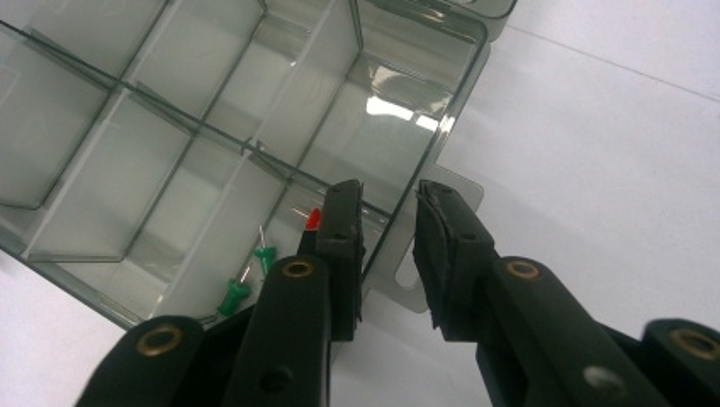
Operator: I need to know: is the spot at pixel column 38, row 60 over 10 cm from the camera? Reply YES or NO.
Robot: YES
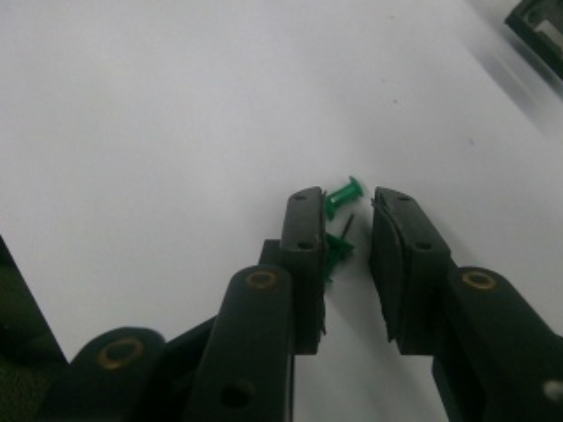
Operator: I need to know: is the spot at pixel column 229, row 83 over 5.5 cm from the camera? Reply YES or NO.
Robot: YES
